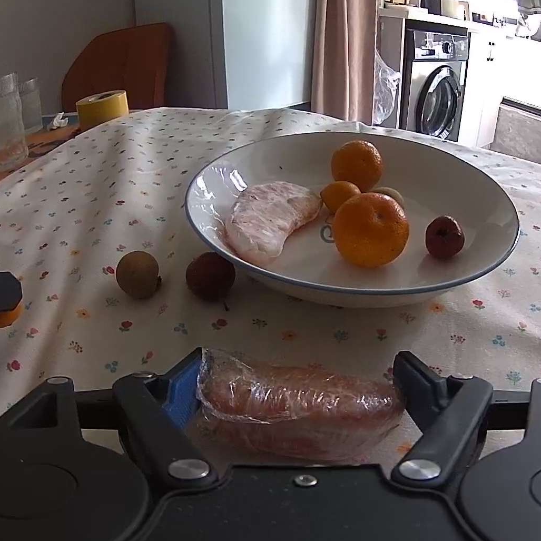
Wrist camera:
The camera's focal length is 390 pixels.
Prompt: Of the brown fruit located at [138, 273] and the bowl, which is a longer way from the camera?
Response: The bowl

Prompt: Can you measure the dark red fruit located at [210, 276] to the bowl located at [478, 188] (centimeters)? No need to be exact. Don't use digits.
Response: Nineteen centimetres

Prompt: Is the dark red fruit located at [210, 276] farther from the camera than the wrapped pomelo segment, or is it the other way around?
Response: The dark red fruit

